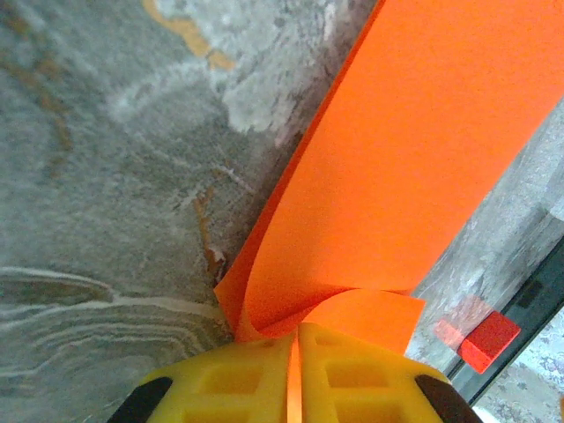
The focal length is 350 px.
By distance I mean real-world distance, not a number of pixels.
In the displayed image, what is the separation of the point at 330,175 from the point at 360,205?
0.052ft

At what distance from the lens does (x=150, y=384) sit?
6.1 cm

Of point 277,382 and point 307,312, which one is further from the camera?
point 307,312

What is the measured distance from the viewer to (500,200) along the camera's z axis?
5.93 inches

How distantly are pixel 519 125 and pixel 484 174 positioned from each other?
18mm

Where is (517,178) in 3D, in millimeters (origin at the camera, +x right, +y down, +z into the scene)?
(101, -15, 150)

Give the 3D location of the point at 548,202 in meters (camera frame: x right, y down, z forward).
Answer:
(0.173, -0.006, 0.225)

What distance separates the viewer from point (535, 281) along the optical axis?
1.362 feet

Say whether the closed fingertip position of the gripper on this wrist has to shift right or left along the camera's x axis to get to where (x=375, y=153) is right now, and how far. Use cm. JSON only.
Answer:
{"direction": "right", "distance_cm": 1.7}

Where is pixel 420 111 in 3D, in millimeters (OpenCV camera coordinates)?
(28, -21, 72)

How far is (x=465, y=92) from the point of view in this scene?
7.9 cm

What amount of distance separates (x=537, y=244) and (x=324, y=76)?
1.090ft

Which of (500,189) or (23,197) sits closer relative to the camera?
(23,197)

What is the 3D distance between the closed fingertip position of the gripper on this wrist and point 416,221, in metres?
0.050

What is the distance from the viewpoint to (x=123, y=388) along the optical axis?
0.064 m

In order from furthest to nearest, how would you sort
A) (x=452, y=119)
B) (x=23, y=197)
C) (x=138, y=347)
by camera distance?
(x=452, y=119)
(x=138, y=347)
(x=23, y=197)

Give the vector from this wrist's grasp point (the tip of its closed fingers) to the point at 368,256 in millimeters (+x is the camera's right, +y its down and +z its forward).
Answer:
(21, -23, 2)

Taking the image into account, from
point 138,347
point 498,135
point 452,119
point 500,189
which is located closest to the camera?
point 138,347

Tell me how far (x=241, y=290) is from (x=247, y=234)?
13mm

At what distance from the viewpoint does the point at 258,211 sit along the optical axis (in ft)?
0.197

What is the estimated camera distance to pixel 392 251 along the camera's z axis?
10.3cm

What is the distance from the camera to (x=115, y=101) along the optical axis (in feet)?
0.121

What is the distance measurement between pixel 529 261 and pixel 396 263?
301 mm

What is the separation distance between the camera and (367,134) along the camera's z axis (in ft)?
0.215

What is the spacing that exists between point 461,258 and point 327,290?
10.4 cm

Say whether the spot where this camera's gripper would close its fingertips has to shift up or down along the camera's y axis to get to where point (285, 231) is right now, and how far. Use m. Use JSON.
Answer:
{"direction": "up", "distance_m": 0.031}

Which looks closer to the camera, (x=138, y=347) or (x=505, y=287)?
(x=138, y=347)
